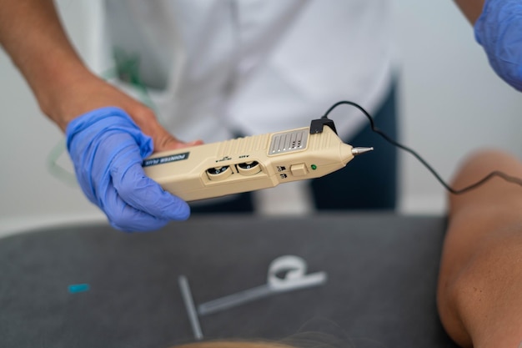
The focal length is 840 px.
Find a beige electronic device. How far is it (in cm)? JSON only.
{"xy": [249, 162], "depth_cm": 60.7}
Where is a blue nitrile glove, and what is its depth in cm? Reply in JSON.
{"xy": [120, 172], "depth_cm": 63.7}
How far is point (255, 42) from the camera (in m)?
0.814
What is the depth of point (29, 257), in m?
0.799
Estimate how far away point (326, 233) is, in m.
0.828
